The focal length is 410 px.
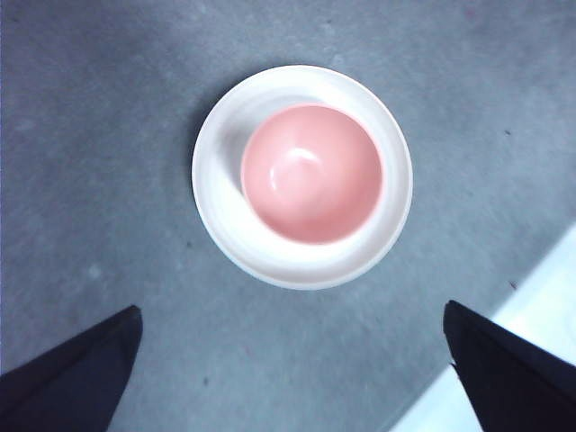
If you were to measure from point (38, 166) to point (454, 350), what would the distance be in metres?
0.362

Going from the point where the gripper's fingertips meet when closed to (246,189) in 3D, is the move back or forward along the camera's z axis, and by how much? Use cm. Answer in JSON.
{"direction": "forward", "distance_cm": 20.7}

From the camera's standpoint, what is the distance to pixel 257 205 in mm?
350

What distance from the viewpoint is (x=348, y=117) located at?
34.2cm

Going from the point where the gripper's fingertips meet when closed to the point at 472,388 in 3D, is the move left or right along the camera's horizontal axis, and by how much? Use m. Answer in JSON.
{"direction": "right", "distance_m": 0.045}

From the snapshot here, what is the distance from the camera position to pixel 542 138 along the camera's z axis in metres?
0.447

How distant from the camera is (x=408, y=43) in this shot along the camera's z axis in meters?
0.424

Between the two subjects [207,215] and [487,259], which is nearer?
[207,215]

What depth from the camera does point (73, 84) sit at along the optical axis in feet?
1.179

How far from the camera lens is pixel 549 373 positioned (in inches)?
3.18

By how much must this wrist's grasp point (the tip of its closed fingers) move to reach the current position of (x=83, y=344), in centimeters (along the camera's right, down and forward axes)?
(-5.1, 0.1, -2.6)

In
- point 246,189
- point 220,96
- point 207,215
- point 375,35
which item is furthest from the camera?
point 375,35

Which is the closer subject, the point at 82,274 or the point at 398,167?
the point at 82,274

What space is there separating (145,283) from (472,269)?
0.319 m

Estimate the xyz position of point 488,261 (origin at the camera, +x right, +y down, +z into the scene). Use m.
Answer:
(0.200, 0.047, 0.424)

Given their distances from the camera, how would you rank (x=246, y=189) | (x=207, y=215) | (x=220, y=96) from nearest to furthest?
(x=246, y=189) < (x=207, y=215) < (x=220, y=96)

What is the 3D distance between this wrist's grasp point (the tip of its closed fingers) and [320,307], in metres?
0.272

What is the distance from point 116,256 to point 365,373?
9.95 inches

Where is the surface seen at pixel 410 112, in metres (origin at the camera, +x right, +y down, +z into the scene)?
(0.119, -0.108, 0.421)

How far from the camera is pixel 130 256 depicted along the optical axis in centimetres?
35.7

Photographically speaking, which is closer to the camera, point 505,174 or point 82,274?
point 82,274

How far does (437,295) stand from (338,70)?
0.810ft

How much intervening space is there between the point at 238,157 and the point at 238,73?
0.271 ft

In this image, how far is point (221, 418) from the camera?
14.27 inches

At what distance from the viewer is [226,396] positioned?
1.196ft

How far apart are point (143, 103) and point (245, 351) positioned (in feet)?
0.793

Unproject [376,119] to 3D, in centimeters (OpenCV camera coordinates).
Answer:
(7.9, -9.4, 39.6)
